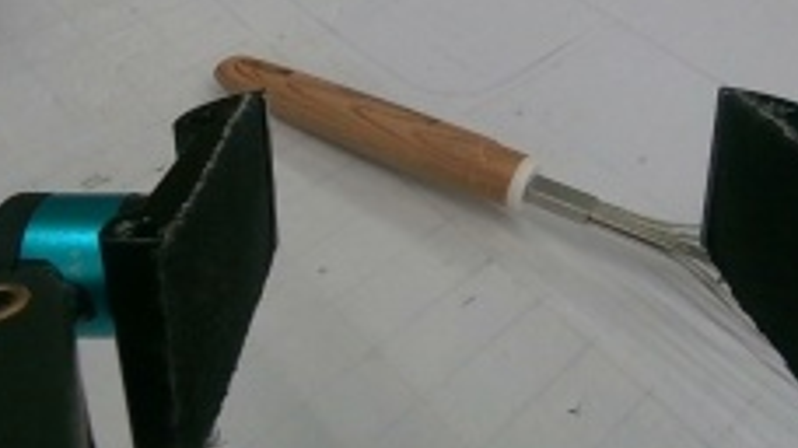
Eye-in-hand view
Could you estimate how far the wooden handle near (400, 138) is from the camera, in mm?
243 millimeters
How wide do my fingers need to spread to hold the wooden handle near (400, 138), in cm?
1.8 centimeters
